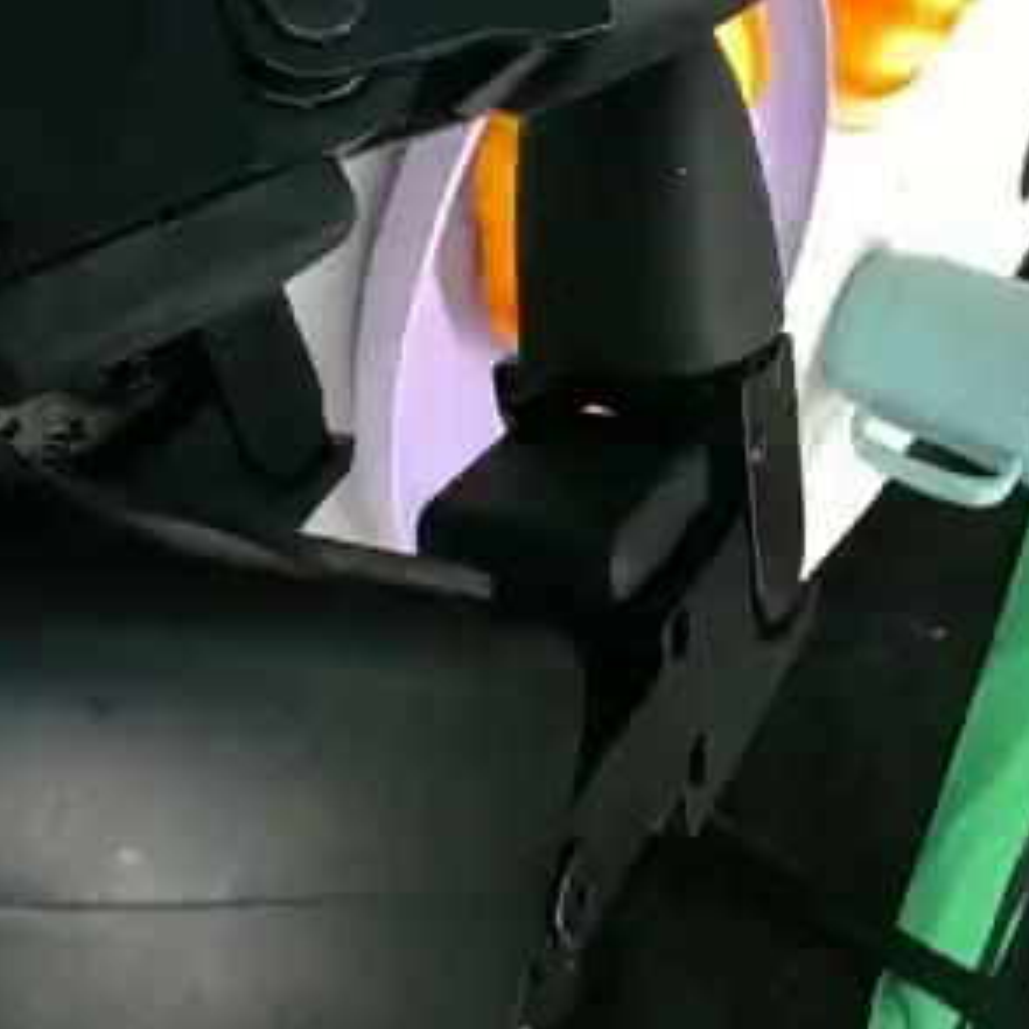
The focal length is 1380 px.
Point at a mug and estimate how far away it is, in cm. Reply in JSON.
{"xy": [960, 369], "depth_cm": 53.7}
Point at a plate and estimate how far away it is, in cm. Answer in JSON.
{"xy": [397, 369], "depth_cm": 26.8}
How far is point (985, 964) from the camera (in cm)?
99.5
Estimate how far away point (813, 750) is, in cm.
92.0
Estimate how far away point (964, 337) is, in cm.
53.8
